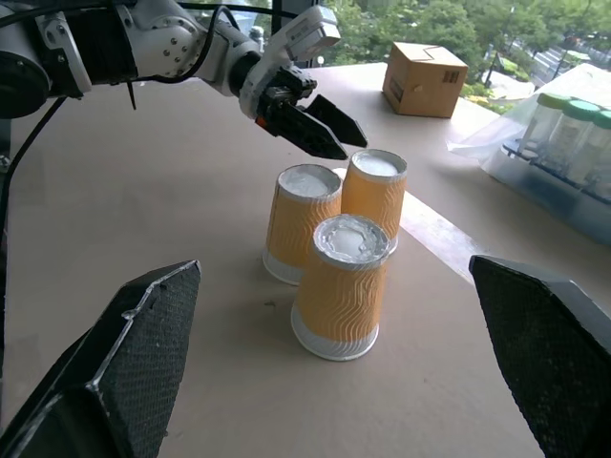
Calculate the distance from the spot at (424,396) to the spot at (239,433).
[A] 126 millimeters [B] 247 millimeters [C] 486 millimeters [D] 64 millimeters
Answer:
A
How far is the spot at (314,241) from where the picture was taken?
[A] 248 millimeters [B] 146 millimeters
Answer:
A
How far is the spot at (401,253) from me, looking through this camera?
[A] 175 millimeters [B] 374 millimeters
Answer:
B
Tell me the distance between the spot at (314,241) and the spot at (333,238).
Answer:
16 millimeters
